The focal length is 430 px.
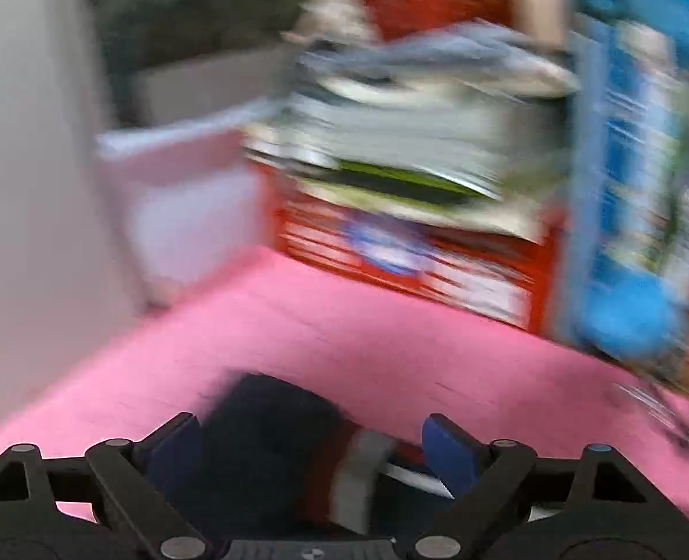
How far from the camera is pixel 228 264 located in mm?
538

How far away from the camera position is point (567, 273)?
0.347 m

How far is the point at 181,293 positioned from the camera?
0.498 meters

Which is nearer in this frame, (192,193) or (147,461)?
(147,461)

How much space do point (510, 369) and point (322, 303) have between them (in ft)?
0.678

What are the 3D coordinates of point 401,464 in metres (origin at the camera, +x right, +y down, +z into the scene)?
(0.039, 0.121, 0.270)

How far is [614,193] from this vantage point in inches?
11.85

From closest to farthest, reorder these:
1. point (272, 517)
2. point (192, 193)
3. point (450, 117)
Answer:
point (272, 517)
point (450, 117)
point (192, 193)

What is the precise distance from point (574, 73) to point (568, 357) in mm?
241

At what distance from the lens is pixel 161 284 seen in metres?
0.475

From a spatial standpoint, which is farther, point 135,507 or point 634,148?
point 634,148

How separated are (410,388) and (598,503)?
291mm

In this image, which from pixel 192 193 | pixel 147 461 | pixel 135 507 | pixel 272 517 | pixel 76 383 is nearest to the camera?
pixel 135 507

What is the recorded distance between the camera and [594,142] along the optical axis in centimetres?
29.4

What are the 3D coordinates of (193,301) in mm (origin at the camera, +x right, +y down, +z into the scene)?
(-176, 23, 490)

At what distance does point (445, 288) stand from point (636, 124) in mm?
249

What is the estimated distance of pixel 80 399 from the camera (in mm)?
355

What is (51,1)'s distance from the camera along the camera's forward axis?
0.282 meters

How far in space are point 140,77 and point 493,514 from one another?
498 millimetres

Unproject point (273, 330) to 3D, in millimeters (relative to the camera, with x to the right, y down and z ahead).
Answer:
(-71, 50, 431)

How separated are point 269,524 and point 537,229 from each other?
0.845 feet

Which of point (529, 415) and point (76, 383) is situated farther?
point (76, 383)

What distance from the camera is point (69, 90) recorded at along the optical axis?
33.0 centimetres
